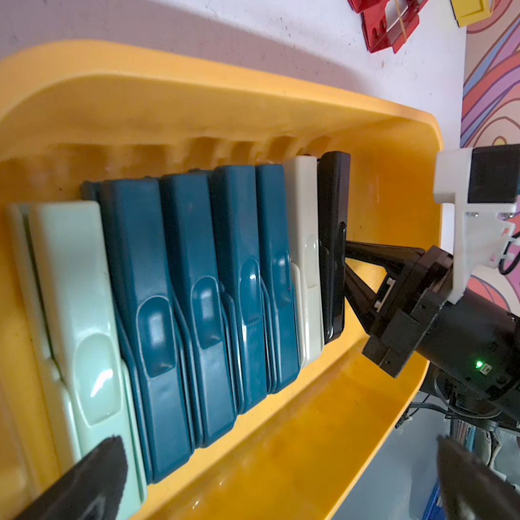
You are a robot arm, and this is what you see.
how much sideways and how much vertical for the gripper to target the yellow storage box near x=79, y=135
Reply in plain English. Approximately 3.1 in to the left and 3.0 in up.
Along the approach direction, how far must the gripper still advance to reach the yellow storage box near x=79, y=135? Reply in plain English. About 3.0 in.
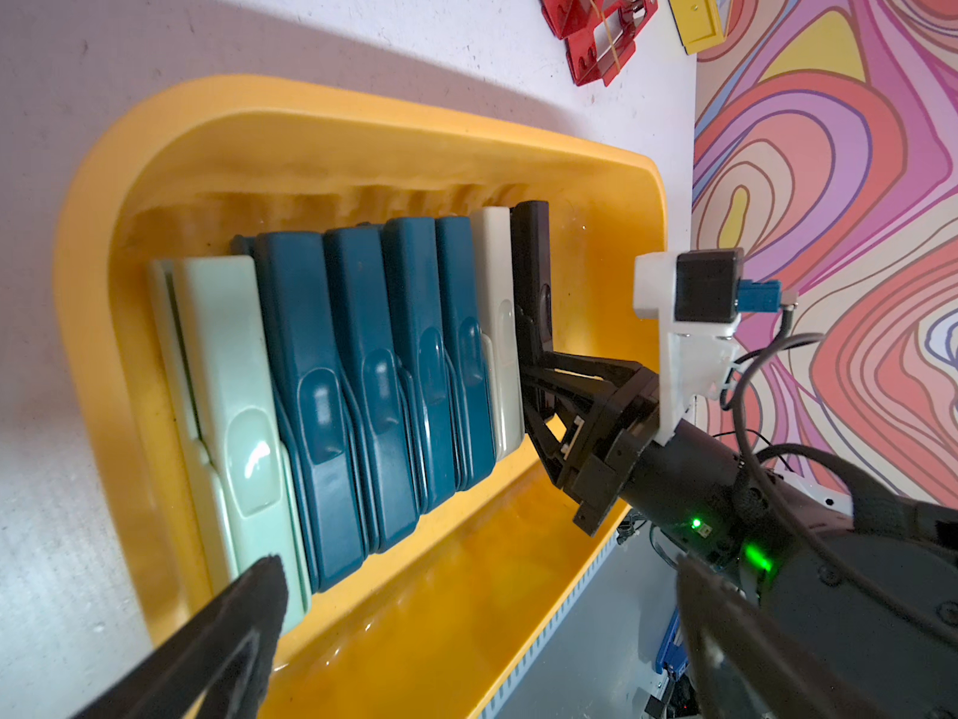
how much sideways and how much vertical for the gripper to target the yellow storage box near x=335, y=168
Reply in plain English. Approximately 2.1 in to the left and 3.1 in up.
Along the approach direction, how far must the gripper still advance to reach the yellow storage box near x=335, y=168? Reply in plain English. About 4.1 in.
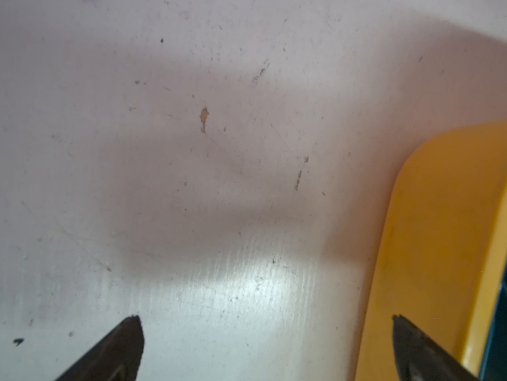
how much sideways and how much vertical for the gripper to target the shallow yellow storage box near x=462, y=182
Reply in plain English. Approximately 3.0 in to the right and 1.8 in up.
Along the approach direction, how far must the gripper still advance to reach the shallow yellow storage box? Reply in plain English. About 1.0 in.
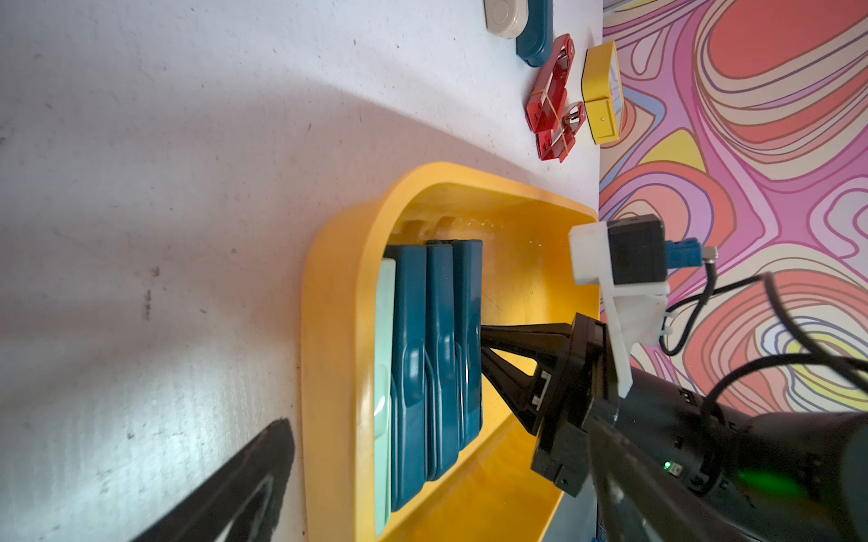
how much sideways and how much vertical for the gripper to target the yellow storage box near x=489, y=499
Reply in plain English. Approximately 1.8 in to the right and 7.4 in down.
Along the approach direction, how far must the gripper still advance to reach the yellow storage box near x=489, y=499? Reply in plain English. About 3.2 in.
